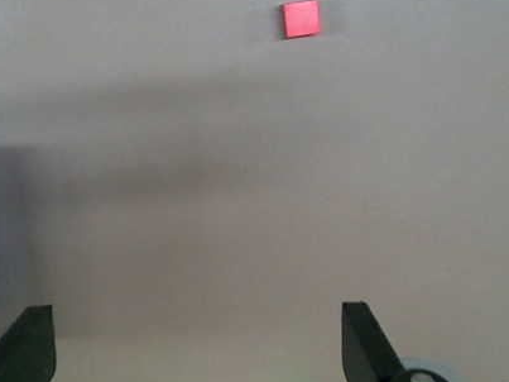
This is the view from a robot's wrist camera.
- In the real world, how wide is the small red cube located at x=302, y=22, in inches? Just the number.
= 1.4
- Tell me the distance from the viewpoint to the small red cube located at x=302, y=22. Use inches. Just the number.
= 19.9
